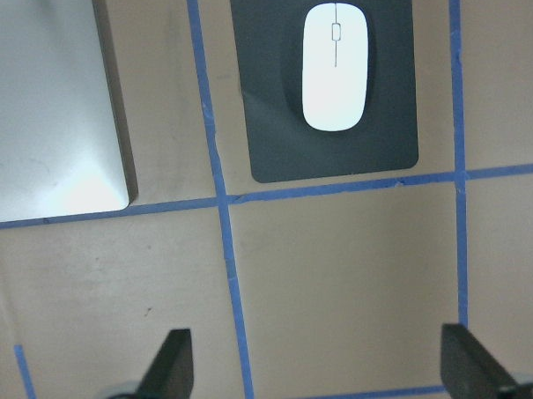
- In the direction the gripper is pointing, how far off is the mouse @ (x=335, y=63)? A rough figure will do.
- 215 mm from the fingertips.
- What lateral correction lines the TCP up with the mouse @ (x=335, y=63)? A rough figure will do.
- 31 mm right, more or less.
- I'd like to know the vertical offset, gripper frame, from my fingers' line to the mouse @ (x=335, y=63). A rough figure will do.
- Approximately 146 mm up.
